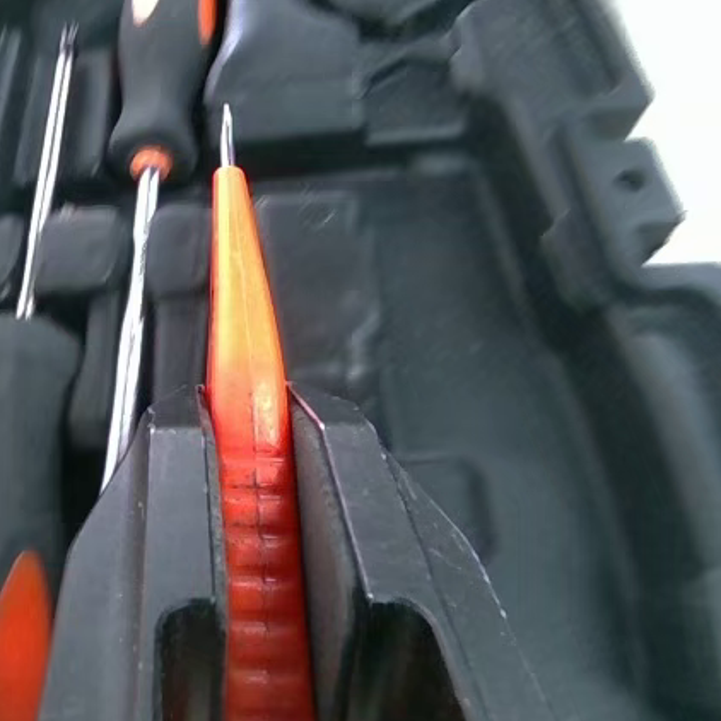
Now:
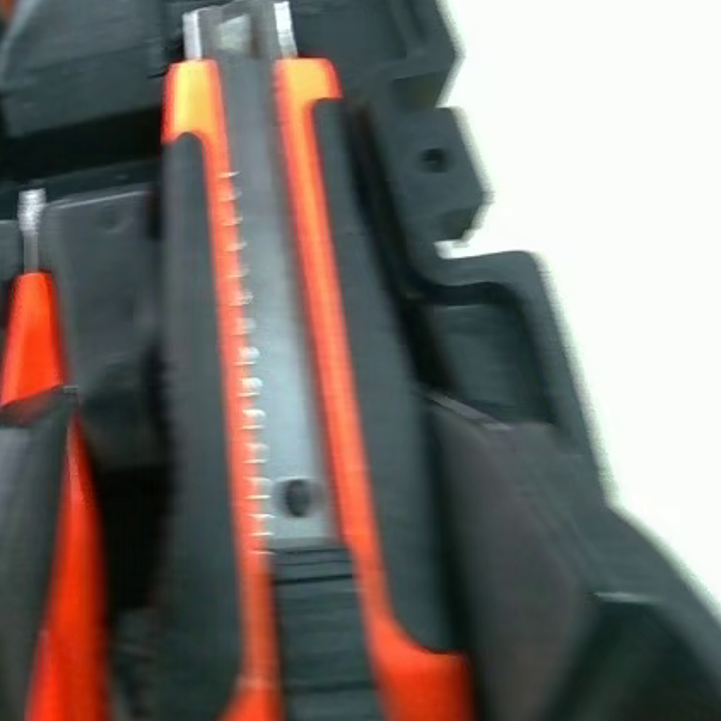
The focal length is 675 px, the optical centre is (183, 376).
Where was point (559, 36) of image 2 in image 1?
out of view
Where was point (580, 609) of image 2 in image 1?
on the gripper
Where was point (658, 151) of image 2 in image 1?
out of view
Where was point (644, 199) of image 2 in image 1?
out of view
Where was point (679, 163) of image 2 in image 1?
out of view
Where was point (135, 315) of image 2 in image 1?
[334, 298]
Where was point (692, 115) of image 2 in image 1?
out of view
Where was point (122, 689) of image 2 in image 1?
hidden
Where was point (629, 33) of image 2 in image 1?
out of view
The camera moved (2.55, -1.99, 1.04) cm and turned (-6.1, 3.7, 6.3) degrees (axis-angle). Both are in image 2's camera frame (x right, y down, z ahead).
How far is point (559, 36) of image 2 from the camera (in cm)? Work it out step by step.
Match in image 1: out of view, so can't triangulate
Depth by eye ~ 14.4 cm
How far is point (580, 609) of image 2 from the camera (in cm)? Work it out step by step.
Match in image 1: it moves with the camera, so can't triangulate
Depth by eye ~ 6.3 cm
